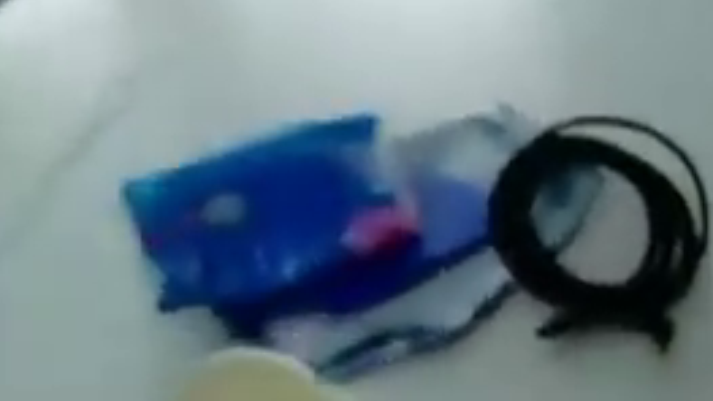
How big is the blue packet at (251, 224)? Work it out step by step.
True span ≈ 12.2 cm
Endpoints: (149, 258), (391, 179)
Span in the image = sqrt((391 - 149)^2 + (258 - 179)^2) = 255 px
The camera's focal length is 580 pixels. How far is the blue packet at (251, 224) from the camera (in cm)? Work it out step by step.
Distance = focal length * true span / span in the image = 580 * 12.2 / 255 = 27.7 cm
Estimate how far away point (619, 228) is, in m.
0.29
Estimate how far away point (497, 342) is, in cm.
25.8
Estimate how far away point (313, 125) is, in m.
0.27
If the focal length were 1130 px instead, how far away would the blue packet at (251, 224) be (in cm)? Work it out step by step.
Distance = focal length * true span / span in the image = 1130 * 12.2 / 255 = 54.1 cm
